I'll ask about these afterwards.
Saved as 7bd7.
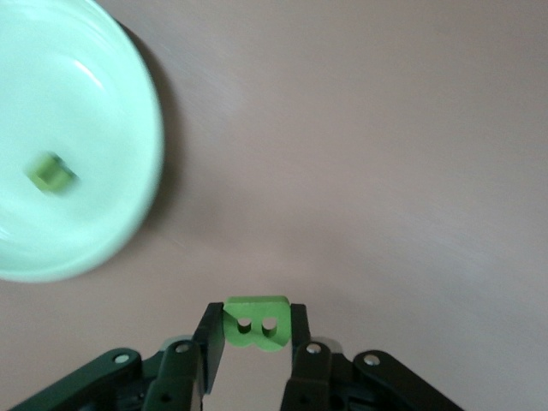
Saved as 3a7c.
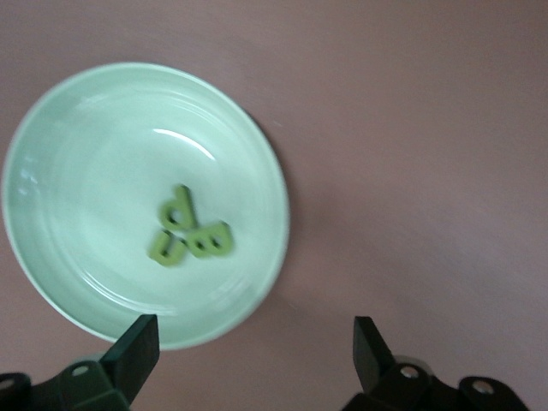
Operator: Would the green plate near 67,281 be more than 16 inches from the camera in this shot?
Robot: no
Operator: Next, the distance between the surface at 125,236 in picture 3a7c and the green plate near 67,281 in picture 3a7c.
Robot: 2.2 inches
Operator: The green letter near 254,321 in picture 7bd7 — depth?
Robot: 6.0 inches
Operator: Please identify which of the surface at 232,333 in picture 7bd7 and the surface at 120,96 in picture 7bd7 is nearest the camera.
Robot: the surface at 232,333 in picture 7bd7
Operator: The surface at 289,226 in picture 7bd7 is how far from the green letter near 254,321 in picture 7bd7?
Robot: 3.9 inches
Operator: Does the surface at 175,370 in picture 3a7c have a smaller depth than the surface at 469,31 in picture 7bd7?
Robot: no
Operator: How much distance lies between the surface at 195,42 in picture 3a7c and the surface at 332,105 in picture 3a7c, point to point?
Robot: 4.1 inches
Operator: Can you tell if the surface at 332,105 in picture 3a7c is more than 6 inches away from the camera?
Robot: yes
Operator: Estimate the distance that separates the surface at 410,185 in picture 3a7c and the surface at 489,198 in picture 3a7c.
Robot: 2.3 inches
